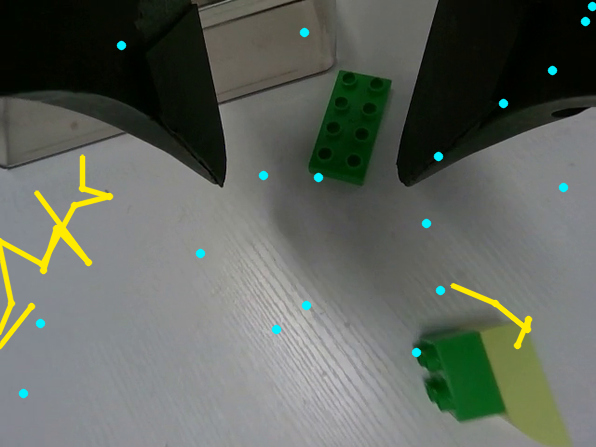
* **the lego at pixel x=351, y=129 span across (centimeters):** 3.1
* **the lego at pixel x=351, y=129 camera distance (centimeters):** 20.3
